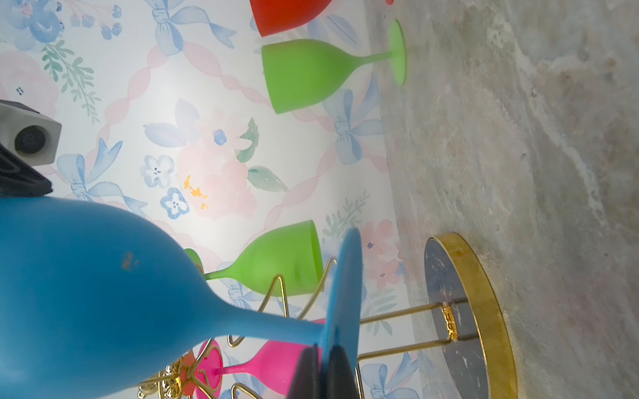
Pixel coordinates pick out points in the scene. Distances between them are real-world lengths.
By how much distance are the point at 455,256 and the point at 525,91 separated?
155 millimetres

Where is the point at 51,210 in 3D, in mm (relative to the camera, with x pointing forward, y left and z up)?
(142, 114, -4)

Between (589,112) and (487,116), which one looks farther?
(487,116)

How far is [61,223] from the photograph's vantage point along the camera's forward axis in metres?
0.137

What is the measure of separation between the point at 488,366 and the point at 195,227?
2.033 ft

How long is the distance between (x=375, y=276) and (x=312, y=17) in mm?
513

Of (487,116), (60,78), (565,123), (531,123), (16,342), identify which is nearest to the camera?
(16,342)

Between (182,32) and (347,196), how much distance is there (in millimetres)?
449

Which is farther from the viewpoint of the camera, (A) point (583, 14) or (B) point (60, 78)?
(B) point (60, 78)

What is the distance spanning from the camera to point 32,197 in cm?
15.3

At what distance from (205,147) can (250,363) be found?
418 mm

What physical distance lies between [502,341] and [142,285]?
24.7 centimetres

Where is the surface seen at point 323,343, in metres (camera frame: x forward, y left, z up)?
(0.093, -0.001, -0.036)

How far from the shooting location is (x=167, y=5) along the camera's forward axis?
0.626m

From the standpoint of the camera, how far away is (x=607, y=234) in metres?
0.139

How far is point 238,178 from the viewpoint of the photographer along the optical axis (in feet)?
2.304

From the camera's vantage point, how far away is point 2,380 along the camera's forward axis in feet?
0.392

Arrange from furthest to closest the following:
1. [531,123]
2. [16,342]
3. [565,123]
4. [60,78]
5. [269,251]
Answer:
[60,78] > [269,251] > [531,123] > [565,123] > [16,342]

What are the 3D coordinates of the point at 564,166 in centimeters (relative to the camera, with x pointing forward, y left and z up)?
(15.6, -11.5, 1.5)

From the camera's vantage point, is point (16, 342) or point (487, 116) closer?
point (16, 342)

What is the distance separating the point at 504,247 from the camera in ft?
0.763

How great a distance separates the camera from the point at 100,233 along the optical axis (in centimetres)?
13.6

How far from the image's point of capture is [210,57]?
647 millimetres
